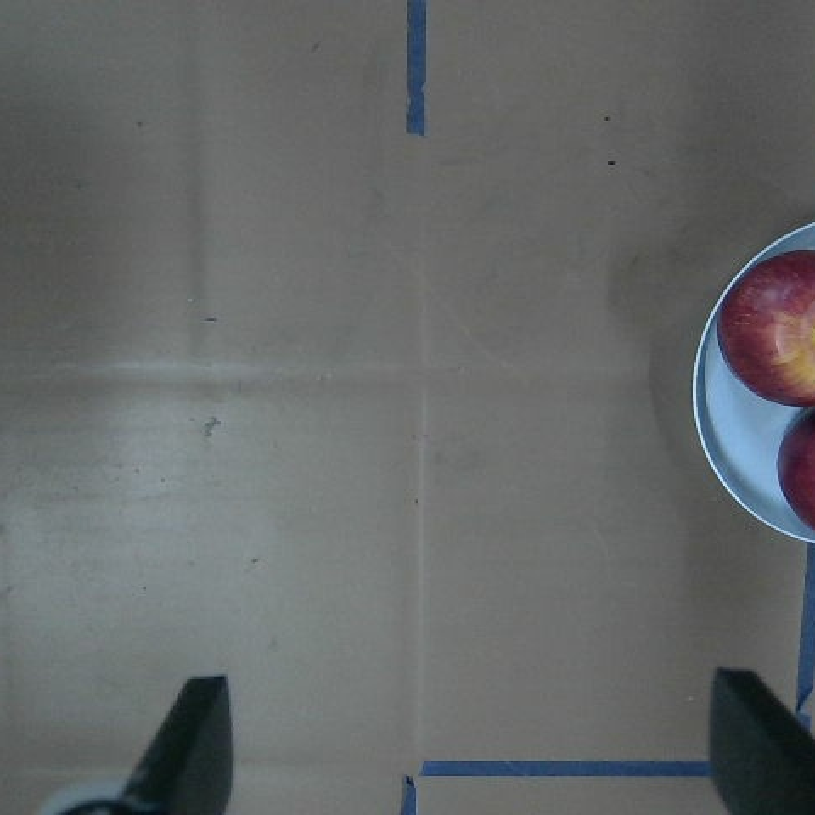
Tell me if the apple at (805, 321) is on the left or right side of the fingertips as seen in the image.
Right
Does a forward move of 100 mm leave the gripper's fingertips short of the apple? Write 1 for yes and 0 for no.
1
